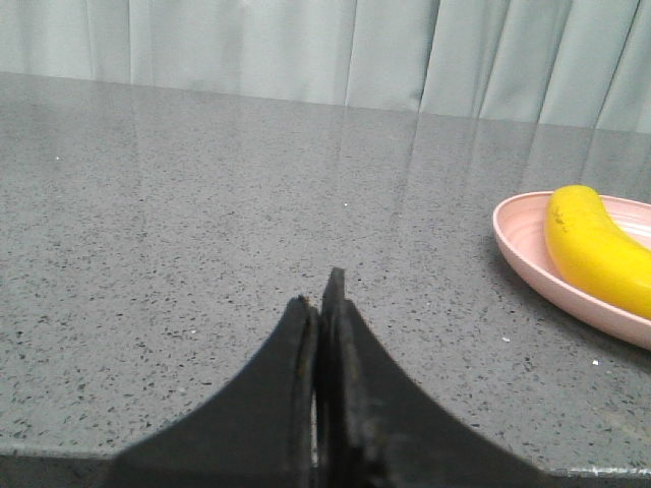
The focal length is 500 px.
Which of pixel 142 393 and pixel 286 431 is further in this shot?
pixel 142 393

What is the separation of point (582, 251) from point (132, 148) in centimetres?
39.8

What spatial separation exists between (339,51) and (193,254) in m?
0.513

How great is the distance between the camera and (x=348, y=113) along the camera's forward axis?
71.9 cm

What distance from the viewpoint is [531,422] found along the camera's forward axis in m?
0.210

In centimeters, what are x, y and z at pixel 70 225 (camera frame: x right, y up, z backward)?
(-16.9, -0.2, -33.2)

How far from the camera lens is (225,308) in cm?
26.3

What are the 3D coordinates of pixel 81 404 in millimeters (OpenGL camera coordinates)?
(-96, -72, -198)

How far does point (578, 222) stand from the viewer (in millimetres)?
307

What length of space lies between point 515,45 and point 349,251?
0.560m

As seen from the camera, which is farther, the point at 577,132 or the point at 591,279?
the point at 577,132

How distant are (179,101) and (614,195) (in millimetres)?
537

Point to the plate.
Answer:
(529, 259)

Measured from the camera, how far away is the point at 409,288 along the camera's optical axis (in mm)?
297

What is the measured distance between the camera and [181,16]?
708mm

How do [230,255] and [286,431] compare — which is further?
[230,255]

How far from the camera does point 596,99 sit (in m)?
0.779

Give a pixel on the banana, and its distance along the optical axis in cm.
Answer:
(595, 249), 27.7 cm

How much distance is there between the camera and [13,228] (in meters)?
0.322
